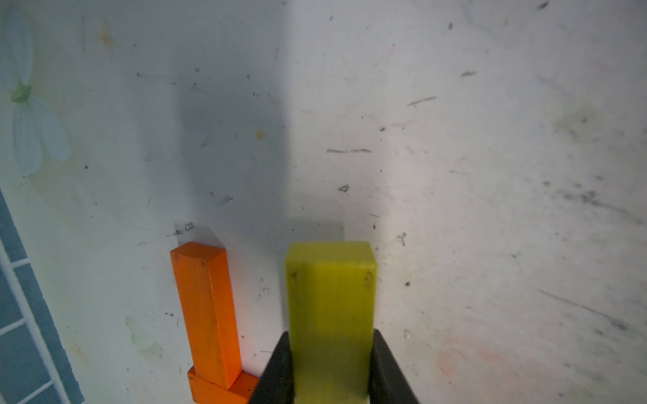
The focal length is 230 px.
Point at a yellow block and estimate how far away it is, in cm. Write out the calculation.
Location: (331, 323)
Endpoints: (290, 323), (372, 323)
Apparent size = 372 − 290 = 82 px
Real size ≈ 2.7 cm
Distance from the camera = focal length × real size / apparent size = 230 × 2.7 / 82 = 7.6 cm
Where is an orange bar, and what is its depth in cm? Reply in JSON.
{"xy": [198, 261], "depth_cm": 12.4}
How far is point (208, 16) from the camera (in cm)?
9.9
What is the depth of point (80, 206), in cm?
17.4
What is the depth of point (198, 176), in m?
0.126
